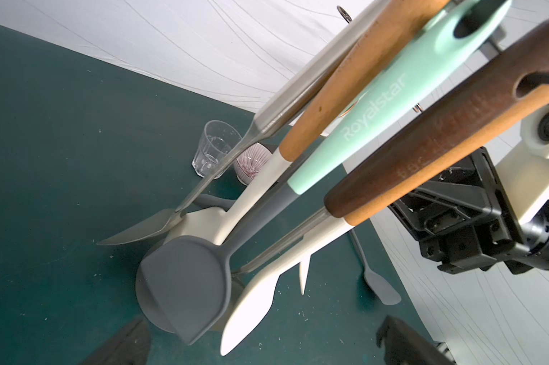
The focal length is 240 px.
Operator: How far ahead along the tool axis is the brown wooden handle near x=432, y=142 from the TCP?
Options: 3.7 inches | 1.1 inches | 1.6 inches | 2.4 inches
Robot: 1.6 inches
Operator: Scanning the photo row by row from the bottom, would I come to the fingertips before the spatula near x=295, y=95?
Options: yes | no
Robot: yes
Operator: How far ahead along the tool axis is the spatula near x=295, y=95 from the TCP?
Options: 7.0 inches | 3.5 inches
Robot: 3.5 inches
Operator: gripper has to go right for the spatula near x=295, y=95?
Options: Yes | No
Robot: Yes
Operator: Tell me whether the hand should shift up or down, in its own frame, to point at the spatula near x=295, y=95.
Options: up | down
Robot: up
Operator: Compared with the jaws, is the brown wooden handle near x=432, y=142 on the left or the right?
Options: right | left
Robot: right
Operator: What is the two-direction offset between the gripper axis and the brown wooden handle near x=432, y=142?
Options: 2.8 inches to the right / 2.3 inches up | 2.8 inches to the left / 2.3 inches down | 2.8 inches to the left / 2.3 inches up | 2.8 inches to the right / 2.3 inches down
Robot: 2.8 inches to the right / 2.3 inches up
